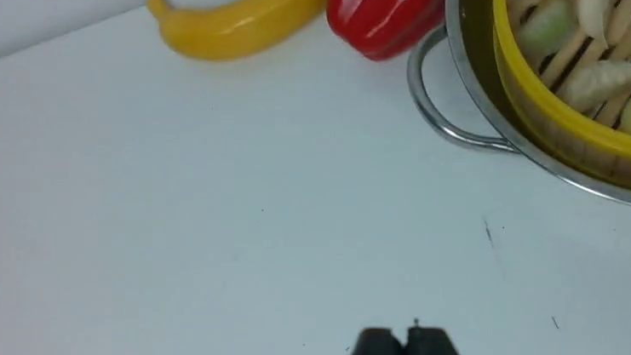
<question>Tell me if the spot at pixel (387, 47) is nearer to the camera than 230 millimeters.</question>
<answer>No.</answer>
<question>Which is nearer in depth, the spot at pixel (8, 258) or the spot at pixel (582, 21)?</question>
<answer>spot at pixel (582, 21)</answer>
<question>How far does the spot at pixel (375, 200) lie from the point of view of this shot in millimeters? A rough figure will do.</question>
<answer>493</answer>
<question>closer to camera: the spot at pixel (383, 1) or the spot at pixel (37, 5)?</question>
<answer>spot at pixel (383, 1)</answer>
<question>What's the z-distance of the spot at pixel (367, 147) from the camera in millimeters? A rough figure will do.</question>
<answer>508</answer>
